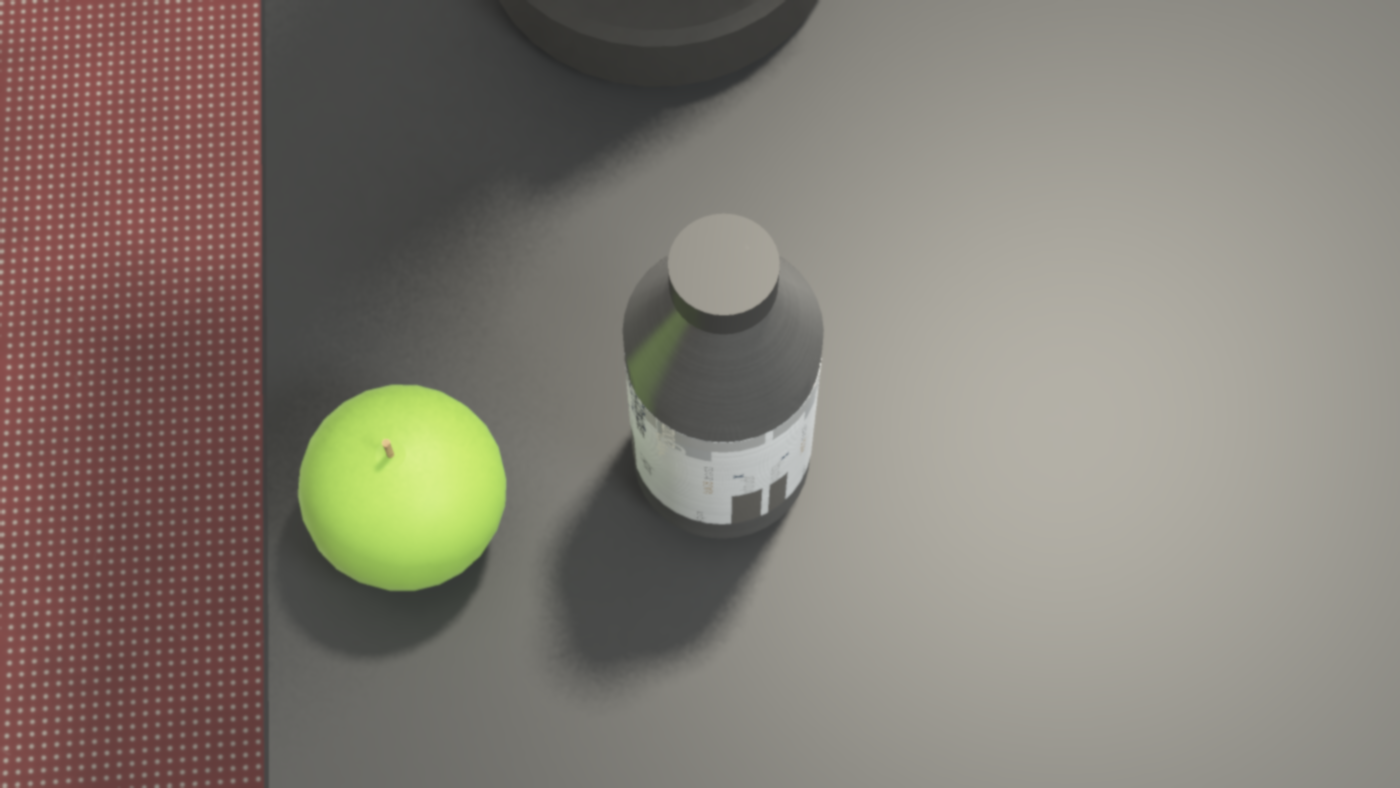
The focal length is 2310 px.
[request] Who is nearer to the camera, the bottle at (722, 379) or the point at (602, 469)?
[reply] the bottle at (722, 379)
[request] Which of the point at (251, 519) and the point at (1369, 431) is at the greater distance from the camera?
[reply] the point at (251, 519)
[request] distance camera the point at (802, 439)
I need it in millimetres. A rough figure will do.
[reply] 696 millimetres
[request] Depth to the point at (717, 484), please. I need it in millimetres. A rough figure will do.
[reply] 695 millimetres
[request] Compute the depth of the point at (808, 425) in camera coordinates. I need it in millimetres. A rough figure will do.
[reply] 694 millimetres
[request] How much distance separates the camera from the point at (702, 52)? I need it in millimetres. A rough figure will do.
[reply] 783 millimetres
